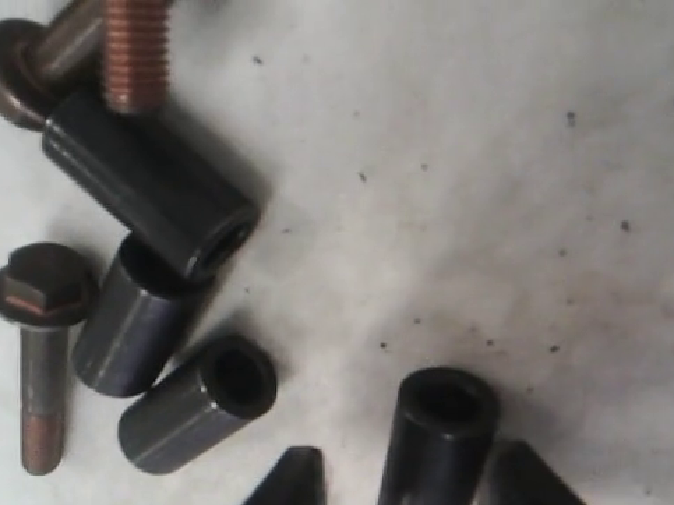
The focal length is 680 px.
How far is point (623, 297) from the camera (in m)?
0.106
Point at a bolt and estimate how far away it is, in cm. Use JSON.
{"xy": [39, 350], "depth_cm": 15.3}
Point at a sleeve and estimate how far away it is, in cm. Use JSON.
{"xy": [433, 465], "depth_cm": 11.5}
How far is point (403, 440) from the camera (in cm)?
11.8
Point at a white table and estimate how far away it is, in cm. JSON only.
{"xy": [653, 251], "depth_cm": 10.1}
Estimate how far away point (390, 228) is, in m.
0.116
